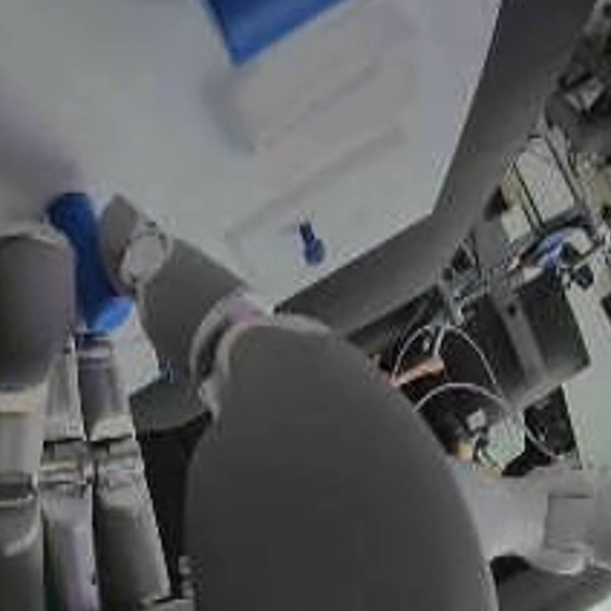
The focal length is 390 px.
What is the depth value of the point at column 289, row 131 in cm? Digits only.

17.0

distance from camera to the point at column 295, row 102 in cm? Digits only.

15.7

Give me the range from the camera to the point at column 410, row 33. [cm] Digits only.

15.8

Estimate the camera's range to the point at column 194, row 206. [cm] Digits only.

17.9

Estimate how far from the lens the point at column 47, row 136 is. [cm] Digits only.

10.1

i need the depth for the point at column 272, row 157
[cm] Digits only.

17.9

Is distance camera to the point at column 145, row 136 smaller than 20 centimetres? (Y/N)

Y.

